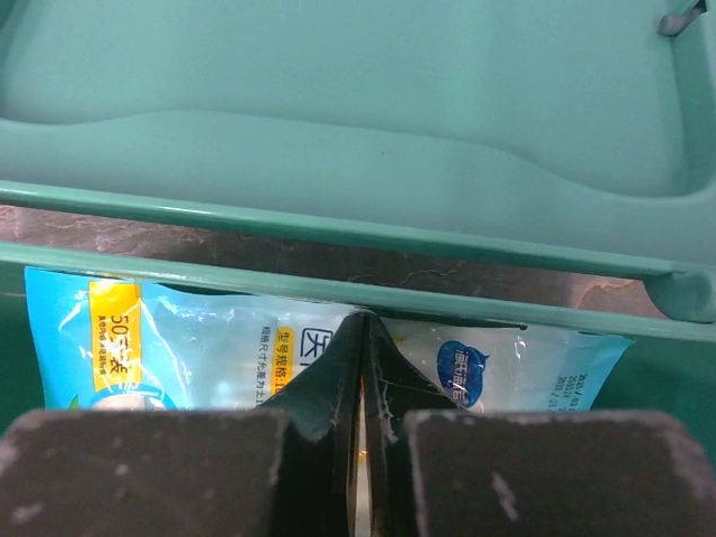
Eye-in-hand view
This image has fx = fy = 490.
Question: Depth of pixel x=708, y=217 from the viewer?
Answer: 0.099 m.

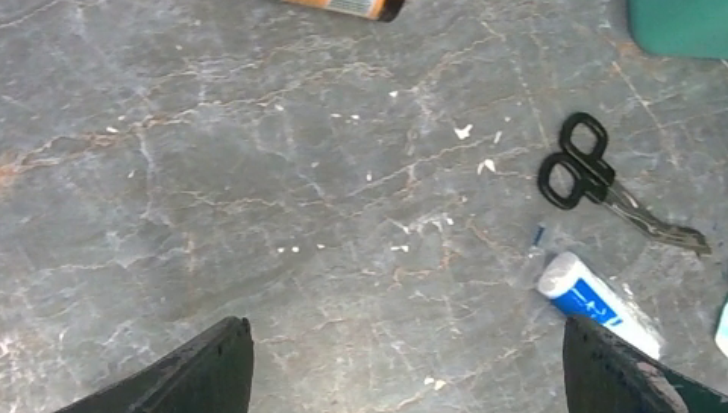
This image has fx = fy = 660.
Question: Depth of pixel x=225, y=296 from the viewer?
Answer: 0.326 m.

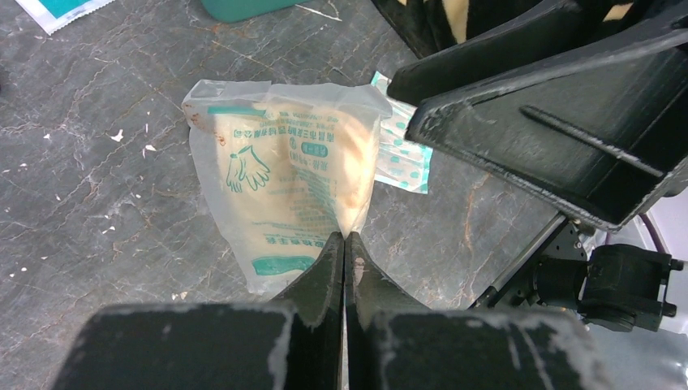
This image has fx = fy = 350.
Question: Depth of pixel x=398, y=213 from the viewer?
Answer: 0.398 m.

